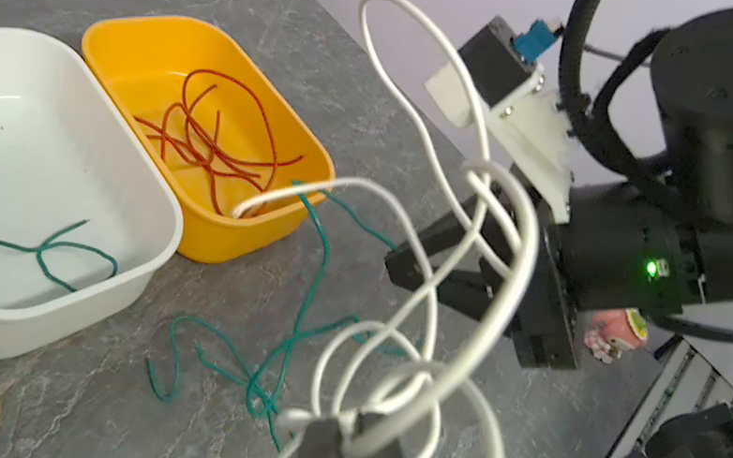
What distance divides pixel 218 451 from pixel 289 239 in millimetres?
196

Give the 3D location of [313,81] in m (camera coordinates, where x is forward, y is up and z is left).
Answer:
(0.779, 0.177, 0.067)

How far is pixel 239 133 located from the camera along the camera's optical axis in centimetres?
63.9

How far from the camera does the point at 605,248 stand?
30.0 cm

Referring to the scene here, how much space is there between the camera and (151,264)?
0.42 metres

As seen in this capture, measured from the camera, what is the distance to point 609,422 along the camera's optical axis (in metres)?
0.65

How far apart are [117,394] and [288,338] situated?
0.14m

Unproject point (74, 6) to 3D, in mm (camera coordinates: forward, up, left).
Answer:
(647, 228, 321)

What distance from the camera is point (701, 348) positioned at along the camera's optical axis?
2.625ft

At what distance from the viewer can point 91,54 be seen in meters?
0.51

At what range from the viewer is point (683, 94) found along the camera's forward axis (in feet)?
0.75

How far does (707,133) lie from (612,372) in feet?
1.70

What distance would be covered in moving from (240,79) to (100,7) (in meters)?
0.20

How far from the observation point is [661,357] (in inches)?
29.86

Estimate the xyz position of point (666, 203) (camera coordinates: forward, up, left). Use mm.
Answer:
(284, 13, -129)

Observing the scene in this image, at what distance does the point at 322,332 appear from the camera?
0.55 metres

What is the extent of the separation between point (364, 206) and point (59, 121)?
30.6 cm

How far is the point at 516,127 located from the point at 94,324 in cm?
31.8
